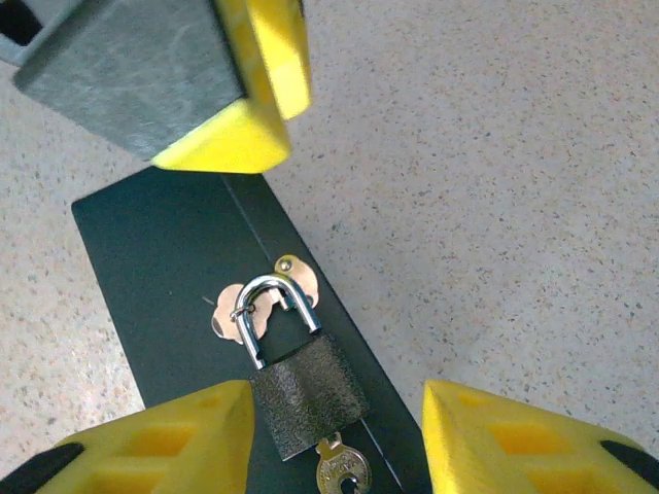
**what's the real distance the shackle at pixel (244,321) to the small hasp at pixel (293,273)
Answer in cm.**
2.5 cm.

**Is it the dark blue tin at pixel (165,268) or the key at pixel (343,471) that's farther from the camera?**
The dark blue tin.

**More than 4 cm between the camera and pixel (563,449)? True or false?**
True.

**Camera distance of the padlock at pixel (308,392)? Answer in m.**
0.126 m.

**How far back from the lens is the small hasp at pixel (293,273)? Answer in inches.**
5.8 in.

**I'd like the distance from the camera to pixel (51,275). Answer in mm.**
283 mm.

